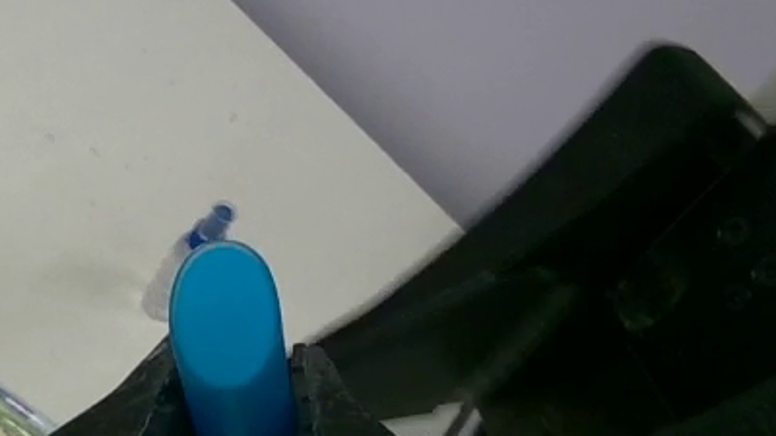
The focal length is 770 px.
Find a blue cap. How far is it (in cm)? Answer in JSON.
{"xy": [227, 342], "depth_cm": 10.6}
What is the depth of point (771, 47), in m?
0.587
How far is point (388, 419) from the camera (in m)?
0.187
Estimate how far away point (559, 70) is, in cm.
69.1
